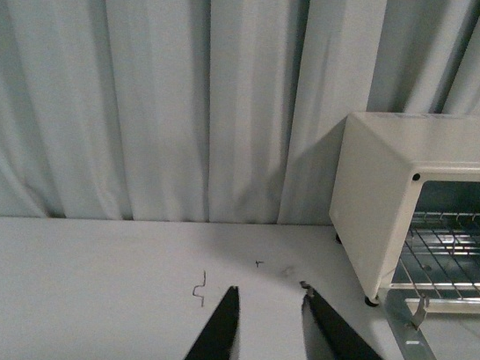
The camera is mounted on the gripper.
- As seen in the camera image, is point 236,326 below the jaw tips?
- Yes.
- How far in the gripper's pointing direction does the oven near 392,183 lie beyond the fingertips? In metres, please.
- 0.249 m along the approach axis.
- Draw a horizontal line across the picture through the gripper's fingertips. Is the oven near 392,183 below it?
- No.
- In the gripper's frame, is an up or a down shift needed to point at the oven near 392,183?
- It's down.
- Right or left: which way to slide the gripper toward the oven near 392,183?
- Going by the photo, right.
